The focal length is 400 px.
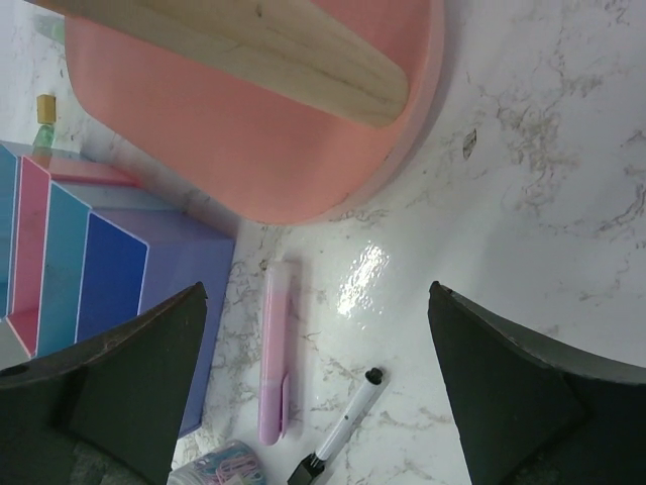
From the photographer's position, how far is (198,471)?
265 mm

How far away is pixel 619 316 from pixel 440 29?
142 millimetres

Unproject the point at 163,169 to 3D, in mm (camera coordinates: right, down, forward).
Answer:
(-138, -64, 343)

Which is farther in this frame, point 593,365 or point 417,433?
point 417,433

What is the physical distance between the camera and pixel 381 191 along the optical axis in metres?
0.22

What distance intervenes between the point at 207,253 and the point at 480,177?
0.584 feet

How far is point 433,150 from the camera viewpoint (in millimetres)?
198

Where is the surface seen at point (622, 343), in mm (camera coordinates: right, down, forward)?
(119, 40, 155)

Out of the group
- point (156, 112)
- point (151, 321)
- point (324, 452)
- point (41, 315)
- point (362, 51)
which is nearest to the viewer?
point (151, 321)

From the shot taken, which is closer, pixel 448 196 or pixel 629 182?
pixel 629 182

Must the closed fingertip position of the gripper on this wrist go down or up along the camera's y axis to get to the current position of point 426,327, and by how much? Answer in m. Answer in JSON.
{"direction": "down", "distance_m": 0.023}

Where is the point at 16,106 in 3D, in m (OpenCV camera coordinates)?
(-0.438, -0.196, 0.561)

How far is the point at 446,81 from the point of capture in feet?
0.63

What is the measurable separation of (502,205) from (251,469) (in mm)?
242

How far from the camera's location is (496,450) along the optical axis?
9.4 cm

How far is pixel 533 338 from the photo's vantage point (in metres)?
0.09

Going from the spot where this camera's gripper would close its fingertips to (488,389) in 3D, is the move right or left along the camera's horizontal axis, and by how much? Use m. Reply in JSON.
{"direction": "right", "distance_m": 0.044}

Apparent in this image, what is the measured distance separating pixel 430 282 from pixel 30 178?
0.36 m

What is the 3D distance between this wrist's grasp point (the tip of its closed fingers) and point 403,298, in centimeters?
7.8

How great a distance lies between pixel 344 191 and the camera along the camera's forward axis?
19.6cm

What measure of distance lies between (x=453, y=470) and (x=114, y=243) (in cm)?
26.3

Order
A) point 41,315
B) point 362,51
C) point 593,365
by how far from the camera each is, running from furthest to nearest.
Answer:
point 41,315 → point 362,51 → point 593,365

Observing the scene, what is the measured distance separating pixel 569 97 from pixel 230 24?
0.462ft

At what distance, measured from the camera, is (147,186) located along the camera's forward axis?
1.177 ft

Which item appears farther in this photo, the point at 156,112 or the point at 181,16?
the point at 156,112

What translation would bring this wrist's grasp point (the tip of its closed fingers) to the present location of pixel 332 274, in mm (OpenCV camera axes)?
(9, -2, 89)

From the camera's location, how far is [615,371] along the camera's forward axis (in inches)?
2.80
